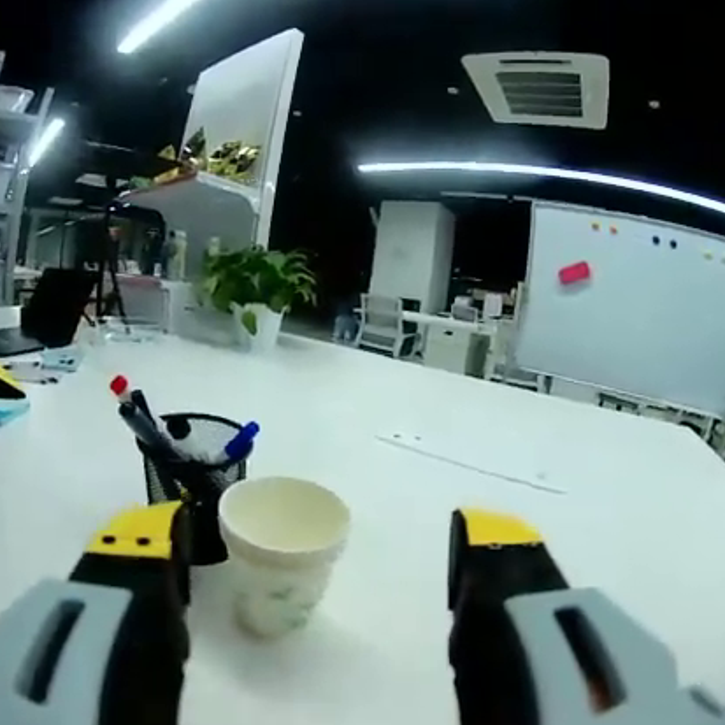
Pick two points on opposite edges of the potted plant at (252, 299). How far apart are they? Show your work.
Physical size ≈ 31.9 cm
Edge pixels: (209, 299), (315, 299)
Size in the image = 315 - 209 = 106 px
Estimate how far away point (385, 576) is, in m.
0.249
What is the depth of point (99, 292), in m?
1.067
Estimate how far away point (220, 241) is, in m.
1.429
